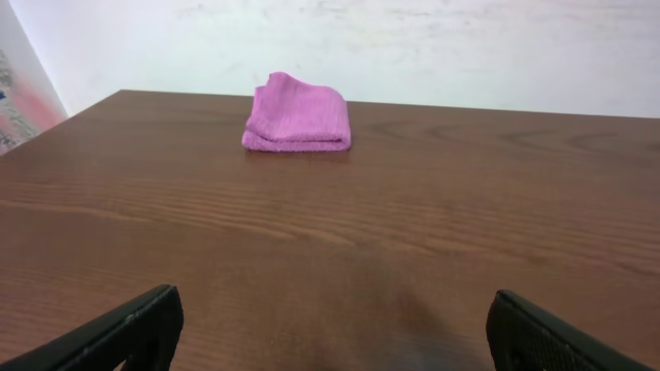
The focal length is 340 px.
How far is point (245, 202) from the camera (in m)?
0.38
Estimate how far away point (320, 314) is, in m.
0.27
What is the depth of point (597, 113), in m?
0.58
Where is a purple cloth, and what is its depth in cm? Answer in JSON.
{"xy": [299, 117], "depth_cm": 49.4}
